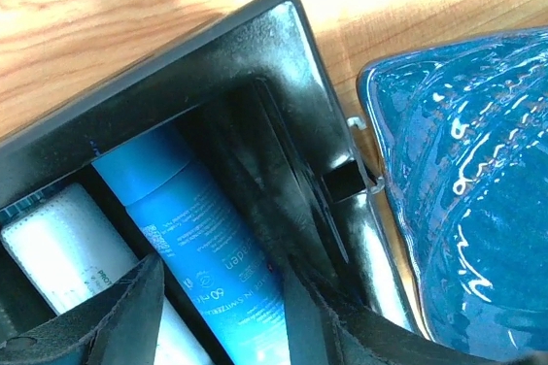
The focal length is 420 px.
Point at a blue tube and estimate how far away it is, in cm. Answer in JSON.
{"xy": [183, 212], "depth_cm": 12.3}
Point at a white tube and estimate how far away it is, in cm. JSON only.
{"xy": [68, 249], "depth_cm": 13.6}
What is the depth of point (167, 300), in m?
0.158
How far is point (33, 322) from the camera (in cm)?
14.5
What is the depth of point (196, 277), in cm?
13.1
